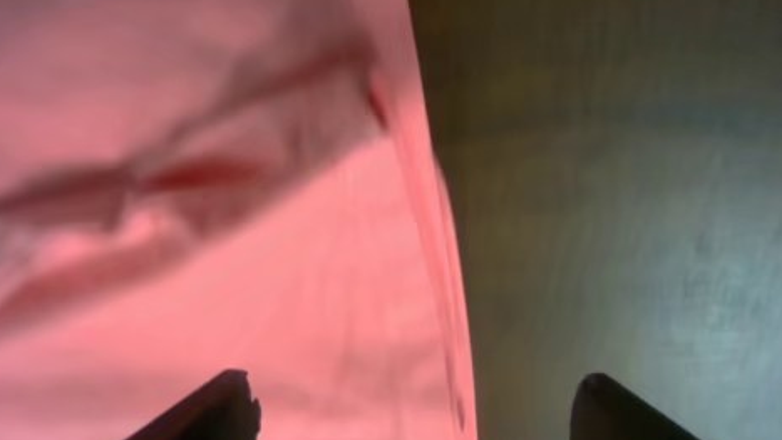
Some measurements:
**Question:** The distance from the gripper fingertips to the pink fabric at pixel (166, 211) is what? In centimetres, please. Just the number.
**Answer:** 13.4

